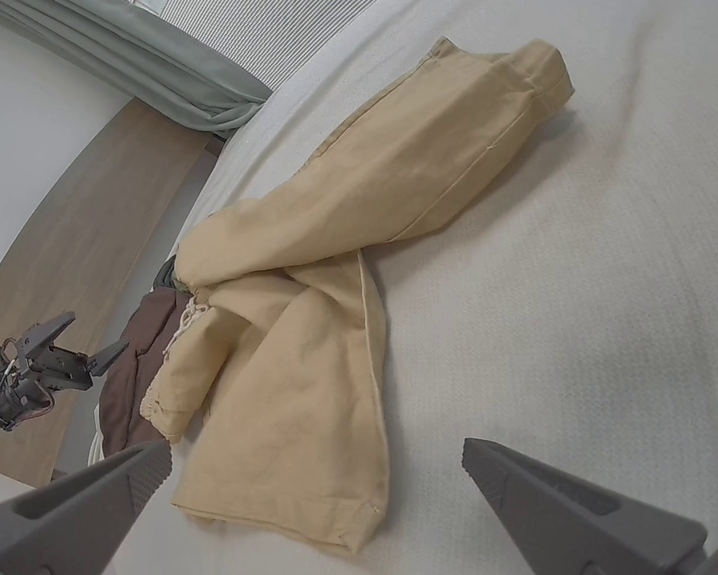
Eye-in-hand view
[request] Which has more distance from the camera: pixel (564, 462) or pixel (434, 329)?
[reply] Depth comparison of pixel (434, 329) and pixel (564, 462): the farther is pixel (434, 329).
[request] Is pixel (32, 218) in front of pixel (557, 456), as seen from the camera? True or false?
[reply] False.
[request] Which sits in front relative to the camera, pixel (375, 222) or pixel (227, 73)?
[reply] Out of pixel (375, 222) and pixel (227, 73), closest to the camera is pixel (375, 222).
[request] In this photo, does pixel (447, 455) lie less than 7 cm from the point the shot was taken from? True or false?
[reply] False.
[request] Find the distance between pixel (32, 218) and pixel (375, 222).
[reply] The distance of pixel (32, 218) from pixel (375, 222) is about 113.6 cm.
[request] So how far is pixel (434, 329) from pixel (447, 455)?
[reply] Between pixel (434, 329) and pixel (447, 455), the distance is 5.8 cm.
